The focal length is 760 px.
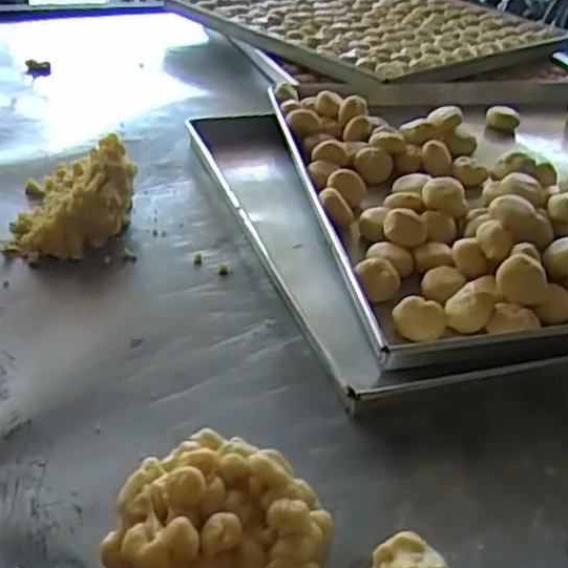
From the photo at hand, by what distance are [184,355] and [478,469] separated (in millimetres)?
232

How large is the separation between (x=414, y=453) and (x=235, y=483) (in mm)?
143

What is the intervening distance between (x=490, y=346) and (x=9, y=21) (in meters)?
1.009

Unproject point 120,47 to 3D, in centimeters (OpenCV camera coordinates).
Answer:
(-26.9, -38.9, 123.8)

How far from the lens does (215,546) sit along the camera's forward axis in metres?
0.407

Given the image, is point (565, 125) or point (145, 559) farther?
point (565, 125)

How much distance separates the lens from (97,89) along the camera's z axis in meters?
1.130

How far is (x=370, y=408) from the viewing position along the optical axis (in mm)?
547

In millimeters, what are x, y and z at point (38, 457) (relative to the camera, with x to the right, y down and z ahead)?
(-161, 113, 496)

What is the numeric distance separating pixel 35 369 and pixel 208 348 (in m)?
0.131

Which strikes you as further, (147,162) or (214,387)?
(147,162)

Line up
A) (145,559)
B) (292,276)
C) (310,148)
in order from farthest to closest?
1. (310,148)
2. (292,276)
3. (145,559)

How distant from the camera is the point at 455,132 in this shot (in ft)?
2.823

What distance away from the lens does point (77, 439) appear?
1.678ft

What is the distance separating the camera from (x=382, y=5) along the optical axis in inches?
49.74

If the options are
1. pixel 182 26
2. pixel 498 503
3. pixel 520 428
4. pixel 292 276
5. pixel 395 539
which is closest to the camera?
pixel 395 539

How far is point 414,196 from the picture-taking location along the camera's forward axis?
71.6cm

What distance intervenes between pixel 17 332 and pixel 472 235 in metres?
0.392

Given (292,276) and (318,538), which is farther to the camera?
(292,276)

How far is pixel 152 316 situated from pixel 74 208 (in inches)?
5.35

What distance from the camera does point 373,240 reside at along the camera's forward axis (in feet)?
2.262

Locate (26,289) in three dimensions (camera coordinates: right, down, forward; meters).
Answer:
(-0.220, 0.004, 0.646)

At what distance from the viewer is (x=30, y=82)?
104.8cm
